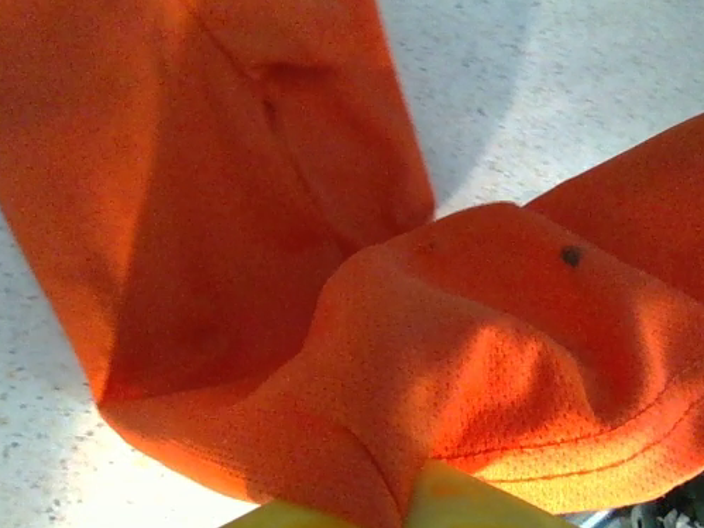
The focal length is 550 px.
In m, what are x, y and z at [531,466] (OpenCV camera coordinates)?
(0.032, 0.037, 0.095)

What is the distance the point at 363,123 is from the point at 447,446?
0.243 meters

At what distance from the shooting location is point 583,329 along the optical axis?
0.117 meters

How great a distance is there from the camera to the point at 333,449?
0.250 feet

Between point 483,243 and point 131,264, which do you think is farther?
point 131,264

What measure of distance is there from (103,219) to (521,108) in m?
0.279

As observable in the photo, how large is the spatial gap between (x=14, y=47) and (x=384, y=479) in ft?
0.807

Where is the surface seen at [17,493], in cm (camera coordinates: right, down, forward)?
(-14.2, 9.8, 23.7)

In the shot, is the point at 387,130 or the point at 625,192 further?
the point at 387,130

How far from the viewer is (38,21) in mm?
242

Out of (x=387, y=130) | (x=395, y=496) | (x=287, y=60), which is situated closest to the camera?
(x=395, y=496)

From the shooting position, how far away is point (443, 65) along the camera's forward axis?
35.2 centimetres

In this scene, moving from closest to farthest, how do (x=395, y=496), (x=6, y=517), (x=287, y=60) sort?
(x=395, y=496) → (x=6, y=517) → (x=287, y=60)

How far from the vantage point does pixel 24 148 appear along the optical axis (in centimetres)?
23.7

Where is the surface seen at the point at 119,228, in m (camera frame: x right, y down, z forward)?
(-0.102, -0.016, 0.248)

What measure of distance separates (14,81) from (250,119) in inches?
3.83

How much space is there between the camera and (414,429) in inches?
3.20

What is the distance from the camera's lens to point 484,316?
0.099m

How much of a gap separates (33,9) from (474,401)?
251 mm

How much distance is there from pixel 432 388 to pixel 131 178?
0.678 ft

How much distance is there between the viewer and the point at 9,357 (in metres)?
0.239

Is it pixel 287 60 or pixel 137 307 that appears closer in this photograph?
pixel 137 307

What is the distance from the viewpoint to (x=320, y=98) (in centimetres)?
29.6
